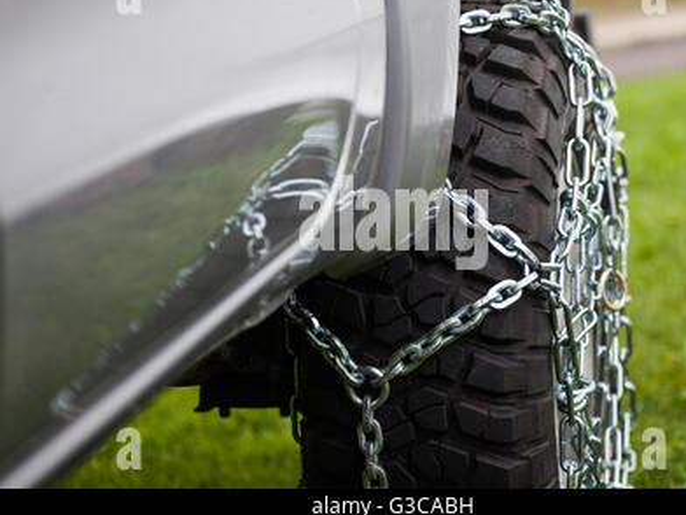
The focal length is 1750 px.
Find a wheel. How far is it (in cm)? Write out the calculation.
Location: (420, 289)
Opposite edges: (403, 486), (536, 34)
Apparent size = √((536 - 403)² + (486 - 34)²) = 471 px
Real size ≈ 49.6 cm
Depth = focal length · real size / apparent size = 1750 · 49.6 / 471 = 184.3 cm
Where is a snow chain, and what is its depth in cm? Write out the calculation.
Location: (559, 281)
Opposite edges: (559, 0), (562, 480)
Apparent size = √((562 - 559)² + (480 - 0)²) = 480 px
Real size ≈ 55.1 cm
Depth = focal length · real size / apparent size = 1750 · 55.1 / 480 = 200.9 cm
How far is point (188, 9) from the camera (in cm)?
144.7
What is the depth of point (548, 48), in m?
1.973
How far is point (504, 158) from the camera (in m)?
1.849
